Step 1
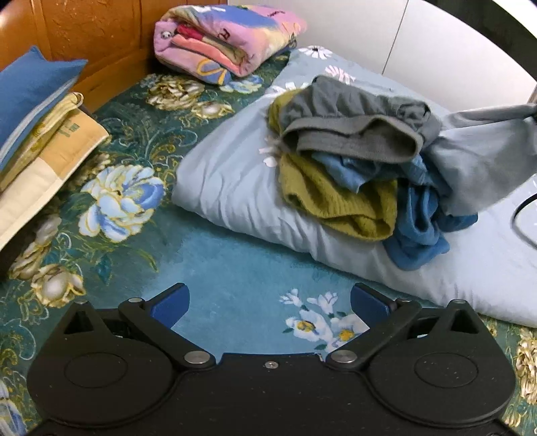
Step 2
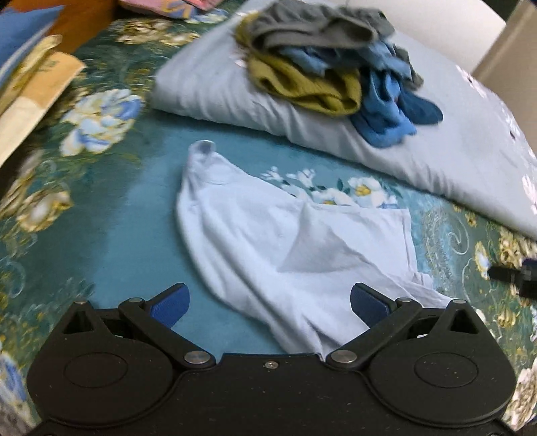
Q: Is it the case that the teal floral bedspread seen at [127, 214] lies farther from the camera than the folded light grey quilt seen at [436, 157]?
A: No.
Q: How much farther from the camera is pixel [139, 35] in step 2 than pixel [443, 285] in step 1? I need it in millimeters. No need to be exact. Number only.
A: 160
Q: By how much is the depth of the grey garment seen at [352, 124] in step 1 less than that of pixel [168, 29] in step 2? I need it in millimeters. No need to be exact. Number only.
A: 192
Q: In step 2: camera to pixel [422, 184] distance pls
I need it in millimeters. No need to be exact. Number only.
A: 418
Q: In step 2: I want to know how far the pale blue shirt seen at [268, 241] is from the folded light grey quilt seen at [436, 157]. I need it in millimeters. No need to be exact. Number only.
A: 393
